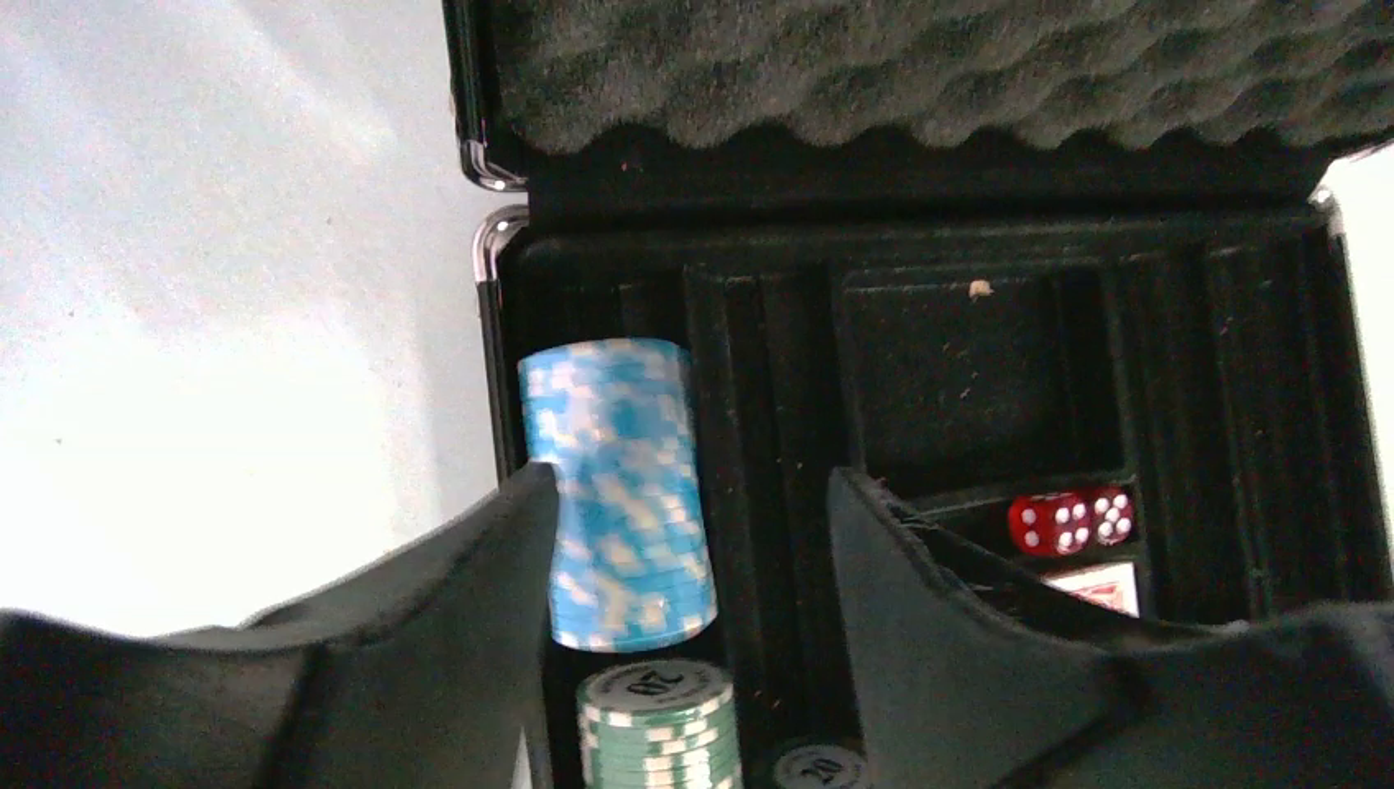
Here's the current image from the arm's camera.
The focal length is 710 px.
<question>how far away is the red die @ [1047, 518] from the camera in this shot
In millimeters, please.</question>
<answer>approximately 219 mm</answer>
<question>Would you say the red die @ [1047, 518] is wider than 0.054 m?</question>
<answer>no</answer>
